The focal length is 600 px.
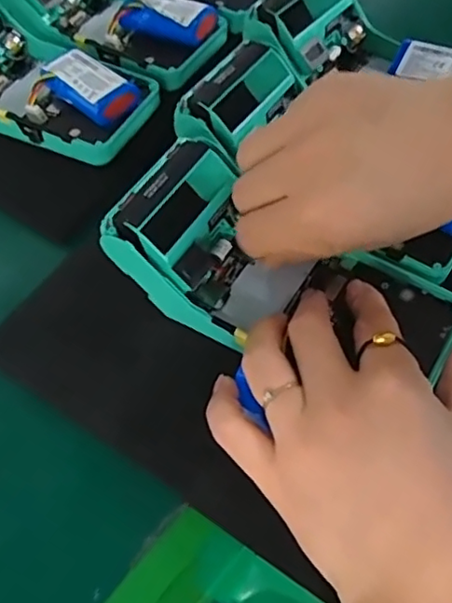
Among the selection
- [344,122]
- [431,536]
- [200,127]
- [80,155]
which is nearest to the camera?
[431,536]

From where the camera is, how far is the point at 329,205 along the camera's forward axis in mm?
238

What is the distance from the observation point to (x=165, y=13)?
0.419 meters

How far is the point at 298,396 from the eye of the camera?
0.778ft

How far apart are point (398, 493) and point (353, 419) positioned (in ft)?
0.097

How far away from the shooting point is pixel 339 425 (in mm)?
222

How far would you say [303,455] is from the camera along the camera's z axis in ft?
0.742

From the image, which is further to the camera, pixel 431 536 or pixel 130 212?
pixel 130 212

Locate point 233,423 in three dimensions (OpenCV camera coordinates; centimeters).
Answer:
(0.3, 5.0, 24.5)

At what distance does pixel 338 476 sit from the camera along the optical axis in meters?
0.219

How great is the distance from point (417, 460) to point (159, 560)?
12.7 cm

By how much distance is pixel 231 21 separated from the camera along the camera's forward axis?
441mm

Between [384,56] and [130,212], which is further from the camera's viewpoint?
[384,56]

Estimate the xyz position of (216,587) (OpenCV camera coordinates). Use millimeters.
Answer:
(-4, 126, 268)

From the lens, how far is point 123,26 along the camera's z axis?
44.0 cm

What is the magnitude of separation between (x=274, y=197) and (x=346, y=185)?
0.033 m

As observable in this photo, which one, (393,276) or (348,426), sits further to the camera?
(393,276)

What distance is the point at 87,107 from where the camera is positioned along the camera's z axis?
1.254 ft

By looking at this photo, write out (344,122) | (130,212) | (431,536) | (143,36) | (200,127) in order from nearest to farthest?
(431,536)
(344,122)
(130,212)
(200,127)
(143,36)

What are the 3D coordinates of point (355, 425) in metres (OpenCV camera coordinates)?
(0.048, 0.046, 0.220)

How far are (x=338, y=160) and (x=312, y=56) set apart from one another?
16.2cm

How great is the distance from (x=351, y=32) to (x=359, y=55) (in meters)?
0.024

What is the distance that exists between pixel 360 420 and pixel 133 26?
0.348m
